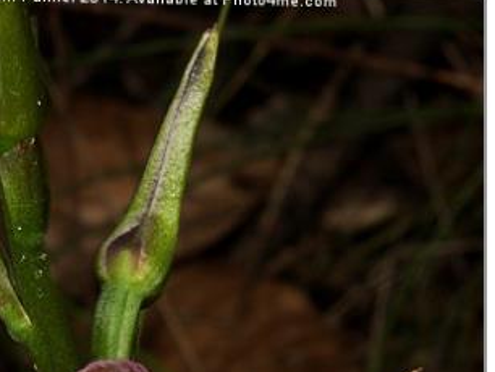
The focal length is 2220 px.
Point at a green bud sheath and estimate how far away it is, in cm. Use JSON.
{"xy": [162, 186], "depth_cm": 14.6}
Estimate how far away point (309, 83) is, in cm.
29.4
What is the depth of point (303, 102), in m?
0.29
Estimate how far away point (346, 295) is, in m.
0.29
